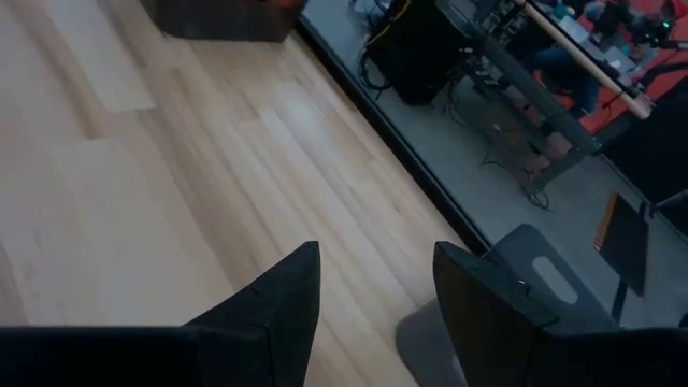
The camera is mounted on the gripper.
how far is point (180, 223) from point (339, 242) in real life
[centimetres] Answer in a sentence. The direct distance between point (339, 242) and point (180, 223) works out to 13.9 centimetres.
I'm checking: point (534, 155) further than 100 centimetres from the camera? Yes.
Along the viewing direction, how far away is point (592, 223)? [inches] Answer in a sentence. The depth of point (592, 223) is 109.6 inches.
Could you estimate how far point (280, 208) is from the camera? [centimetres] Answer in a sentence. The z-distance from the camera to point (280, 208) is 32.2 centimetres.
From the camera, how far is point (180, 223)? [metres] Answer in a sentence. The distance from the camera to point (180, 223) is 0.267 metres.
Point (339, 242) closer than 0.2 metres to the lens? No.
